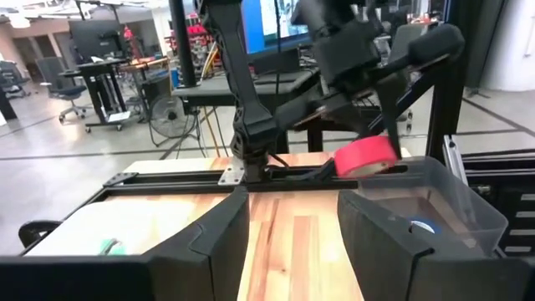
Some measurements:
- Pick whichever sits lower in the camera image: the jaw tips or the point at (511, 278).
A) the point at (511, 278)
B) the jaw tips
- A) the point at (511, 278)
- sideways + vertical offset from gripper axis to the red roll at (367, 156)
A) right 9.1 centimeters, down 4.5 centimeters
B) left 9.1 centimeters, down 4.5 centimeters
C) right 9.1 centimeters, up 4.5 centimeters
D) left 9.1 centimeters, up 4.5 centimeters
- A) right 9.1 centimeters, down 4.5 centimeters
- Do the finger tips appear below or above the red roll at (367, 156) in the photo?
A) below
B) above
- A) below
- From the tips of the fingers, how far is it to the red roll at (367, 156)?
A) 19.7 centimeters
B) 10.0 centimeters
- A) 19.7 centimeters
